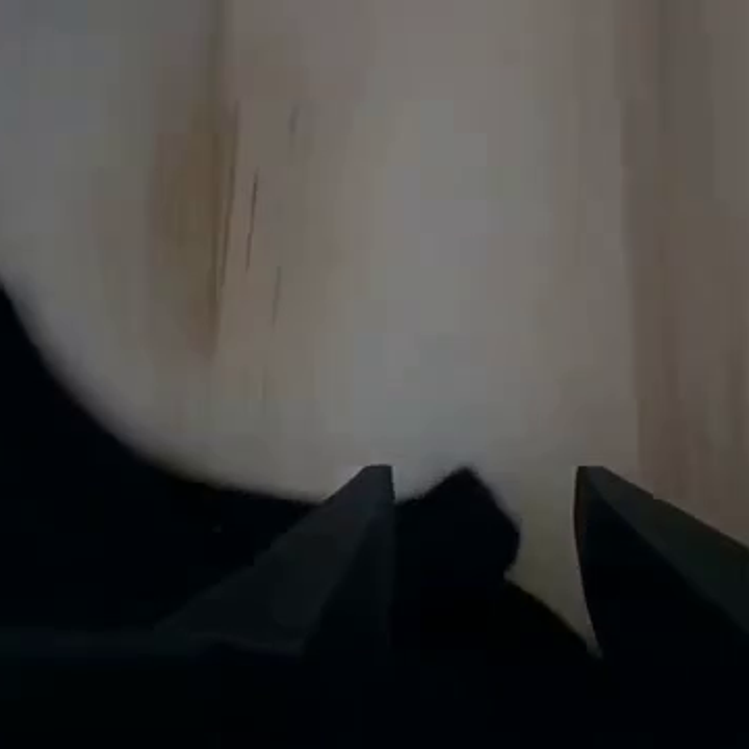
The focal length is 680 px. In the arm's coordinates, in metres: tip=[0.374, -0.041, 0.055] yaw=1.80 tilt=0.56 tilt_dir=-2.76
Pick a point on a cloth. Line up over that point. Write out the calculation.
Cloth: pixel (458, 519)
Going straight down, the gripper lands at: (488, 499)
Gap right in the image ≈ -0.007 m
Gap up in the image ≈ -0.004 m
Image right, in the arm's axes = (cos(yaw), sin(yaw)) = (cos(1.80), sin(1.80)) = (-0.227, 0.974)
Image up, in the arm's axes = (-sin(yaw), cos(yaw)) = (-0.974, -0.227)
Move = gap right × image right + gap up × image up = -0.007 × (-0.227, 0.974) + (-0.004) × (-0.974, -0.227) = (0.005, -0.006) m
Target = tip + move = (0.374, -0.041) + (0.005, -0.006) = (0.379, -0.047) m
Length of the move = √(0.005² + (-0.006)²) = 0.008 m
Already lined up (within 0.02 m)? 0.008 < 0.02, so yes
